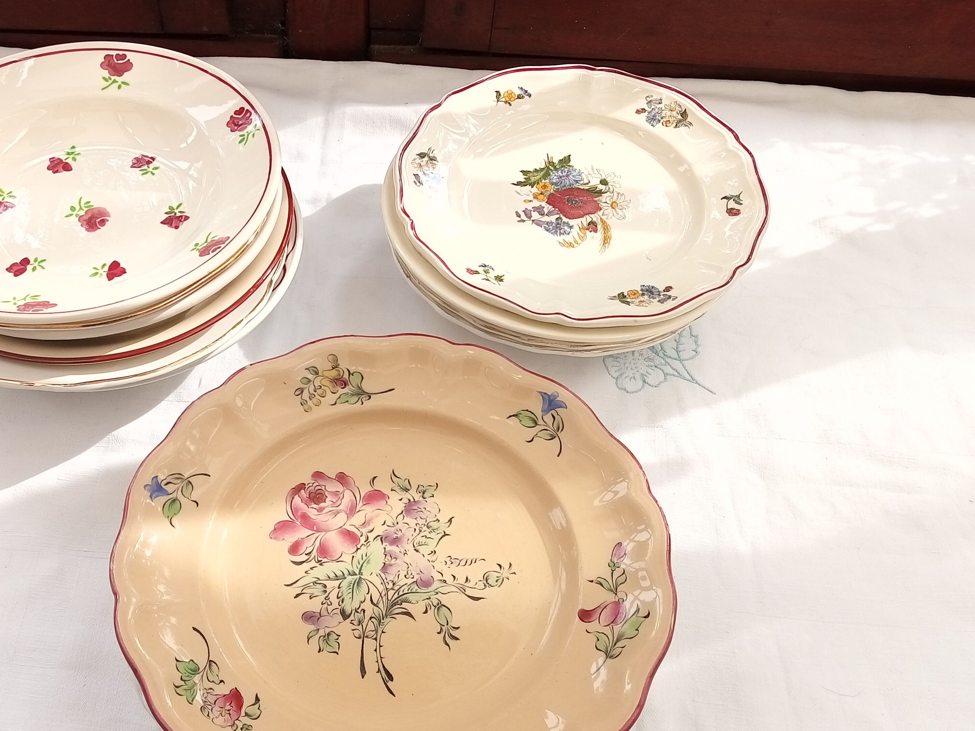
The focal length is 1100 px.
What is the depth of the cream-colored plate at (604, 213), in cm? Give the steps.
Opposite edges: (395, 196), (764, 196)
Actual span: about 21.0 cm
Span in pixels = 764 - 395 = 369 px
Depth = focal length * actual span / span in pixels = 1100 * 21.0 / 369 = 62.6 cm
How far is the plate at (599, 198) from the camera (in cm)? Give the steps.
Opposite edges: (396, 189), (763, 189)
Actual span: about 20.9 cm
Span in pixels = 763 - 396 = 367 px
Depth = focal length * actual span / span in pixels = 1100 * 20.9 / 367 = 62.6 cm
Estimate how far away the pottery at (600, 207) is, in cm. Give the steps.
Opposite edges: (386, 207), (767, 207)
Actual span: about 21.7 cm
Span in pixels = 767 - 386 = 381 px
Depth = focal length * actual span / span in pixels = 1100 * 21.7 / 381 = 62.7 cm
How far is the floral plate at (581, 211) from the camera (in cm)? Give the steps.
Opposite edges: (397, 195), (765, 195)
Actual span: about 21.0 cm
Span in pixels = 765 - 397 = 368 px
Depth = focal length * actual span / span in pixels = 1100 * 21.0 / 368 = 62.8 cm
